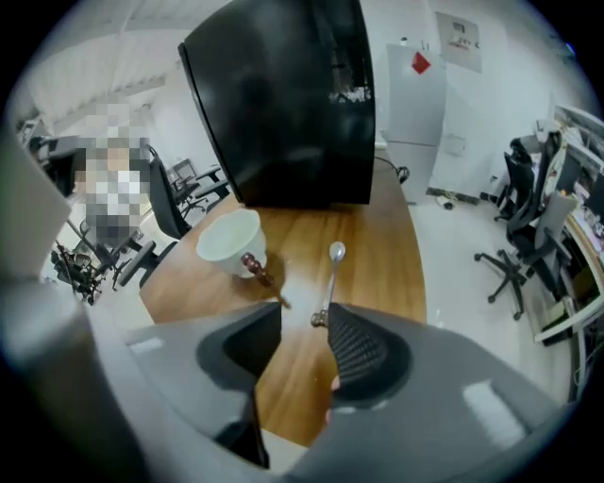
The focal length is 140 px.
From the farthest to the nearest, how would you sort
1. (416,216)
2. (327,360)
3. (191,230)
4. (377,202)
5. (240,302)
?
(416,216) → (191,230) → (377,202) → (240,302) → (327,360)

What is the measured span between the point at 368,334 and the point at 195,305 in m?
0.280

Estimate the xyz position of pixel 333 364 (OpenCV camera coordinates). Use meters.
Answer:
(0.034, 0.147, 0.127)

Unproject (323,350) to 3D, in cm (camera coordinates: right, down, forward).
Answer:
(2.3, 13.7, 14.0)

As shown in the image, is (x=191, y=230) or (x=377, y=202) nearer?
(x=377, y=202)

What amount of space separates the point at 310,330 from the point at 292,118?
32.5cm

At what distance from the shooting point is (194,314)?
19.2 cm

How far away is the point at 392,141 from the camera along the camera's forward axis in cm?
97.9

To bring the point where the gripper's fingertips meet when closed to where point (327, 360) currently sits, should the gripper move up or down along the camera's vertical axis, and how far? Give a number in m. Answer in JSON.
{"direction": "down", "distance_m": 0.092}

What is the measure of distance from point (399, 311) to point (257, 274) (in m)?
0.188

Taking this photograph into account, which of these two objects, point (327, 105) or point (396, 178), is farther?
point (396, 178)

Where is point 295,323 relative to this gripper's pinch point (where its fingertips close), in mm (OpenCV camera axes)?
(-4, 63, 63)

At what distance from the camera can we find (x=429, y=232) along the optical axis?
1.058m

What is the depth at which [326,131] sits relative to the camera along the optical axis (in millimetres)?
203

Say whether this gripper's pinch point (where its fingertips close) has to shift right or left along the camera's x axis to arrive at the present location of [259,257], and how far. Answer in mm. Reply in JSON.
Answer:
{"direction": "left", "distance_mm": 60}

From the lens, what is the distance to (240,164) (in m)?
0.306

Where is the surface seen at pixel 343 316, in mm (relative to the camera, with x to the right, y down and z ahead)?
(29, 60, 94)

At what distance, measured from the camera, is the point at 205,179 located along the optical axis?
7.300 ft

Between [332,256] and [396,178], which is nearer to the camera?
[332,256]

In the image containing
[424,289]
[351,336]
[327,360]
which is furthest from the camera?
[424,289]

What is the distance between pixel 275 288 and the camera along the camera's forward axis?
0.212 metres

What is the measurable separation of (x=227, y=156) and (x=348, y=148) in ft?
0.916

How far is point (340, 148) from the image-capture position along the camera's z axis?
0.217 metres

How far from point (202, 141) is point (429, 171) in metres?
3.642

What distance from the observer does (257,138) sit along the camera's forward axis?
24.5 centimetres

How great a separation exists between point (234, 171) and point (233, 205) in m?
0.140

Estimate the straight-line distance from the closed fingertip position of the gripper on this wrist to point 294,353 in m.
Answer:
0.097
